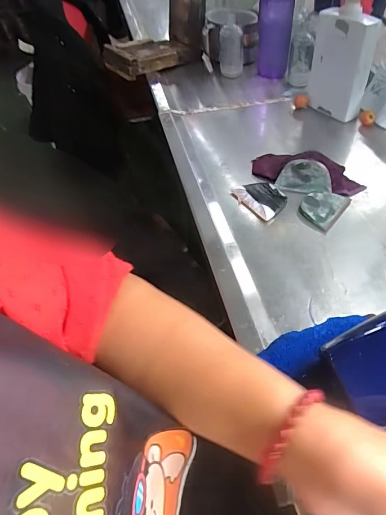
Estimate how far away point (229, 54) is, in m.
0.825
